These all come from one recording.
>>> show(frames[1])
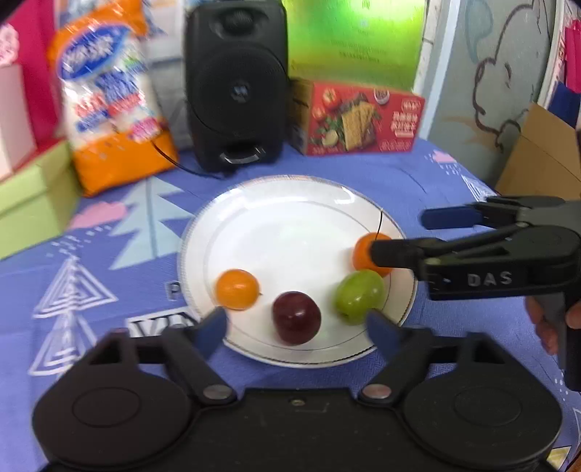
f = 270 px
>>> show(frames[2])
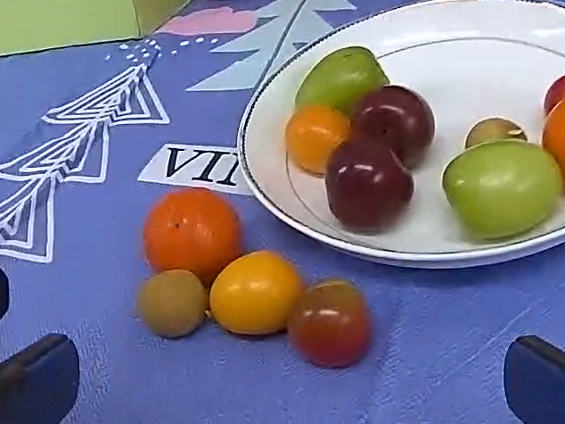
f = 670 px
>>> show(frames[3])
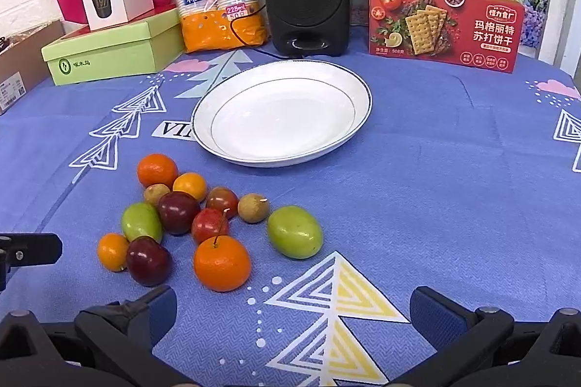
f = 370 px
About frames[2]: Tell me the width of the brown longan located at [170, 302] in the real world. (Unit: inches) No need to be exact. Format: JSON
{"answer_in": 1}
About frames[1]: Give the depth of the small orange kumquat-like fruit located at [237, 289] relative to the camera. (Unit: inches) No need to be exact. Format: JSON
{"answer_in": 7}
